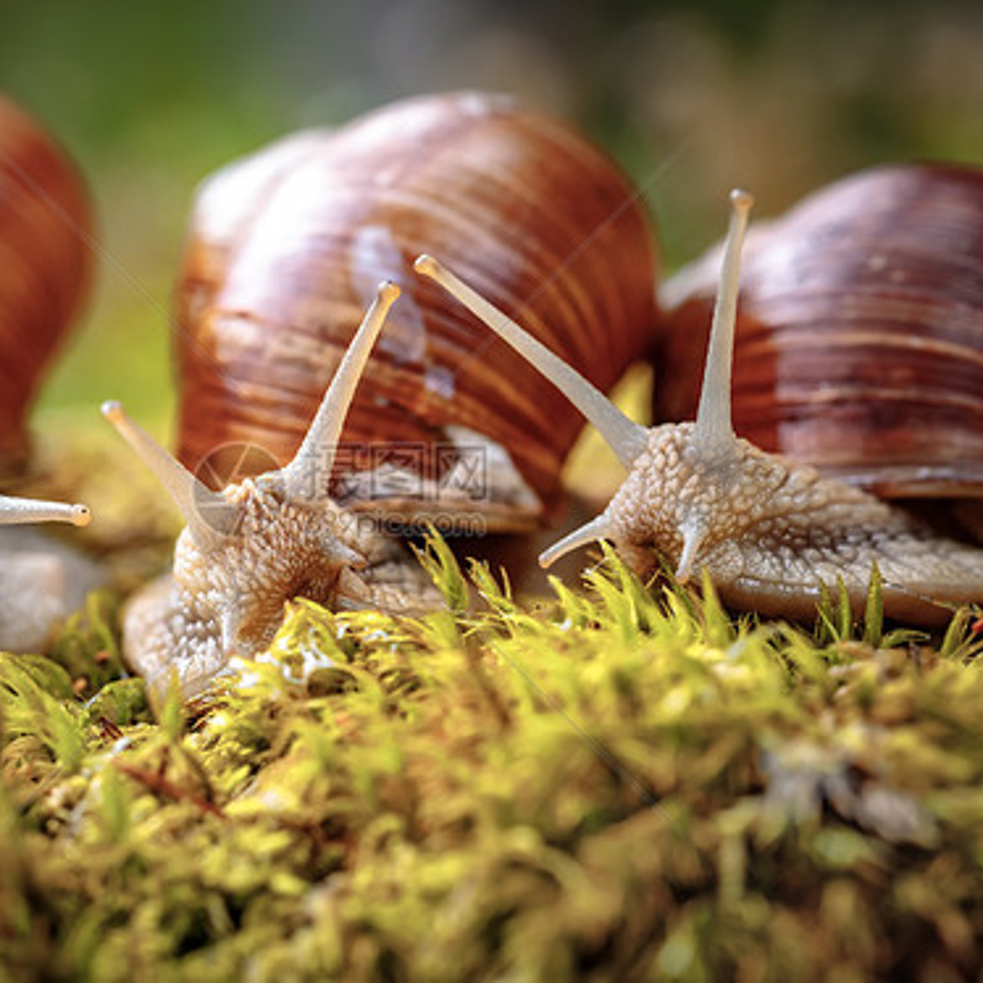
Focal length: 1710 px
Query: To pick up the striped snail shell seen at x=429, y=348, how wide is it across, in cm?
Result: To fit around the striped snail shell seen at x=429, y=348, the fingers should spread 3.5 centimetres.
